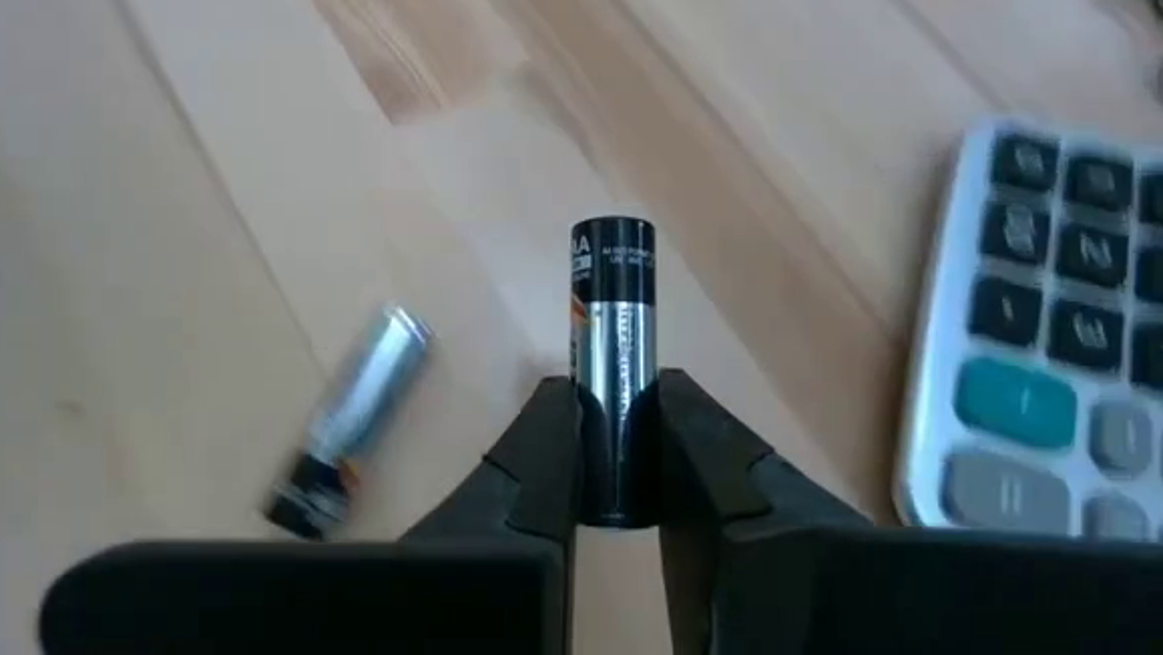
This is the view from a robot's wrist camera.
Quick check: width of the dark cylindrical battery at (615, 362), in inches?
~0.5 in
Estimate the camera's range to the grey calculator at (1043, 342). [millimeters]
~144 mm
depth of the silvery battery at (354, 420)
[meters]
~0.136 m
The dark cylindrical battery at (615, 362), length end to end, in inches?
~1.7 in
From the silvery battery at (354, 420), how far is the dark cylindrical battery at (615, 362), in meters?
~0.068 m
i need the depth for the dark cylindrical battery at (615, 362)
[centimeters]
~9.3 cm
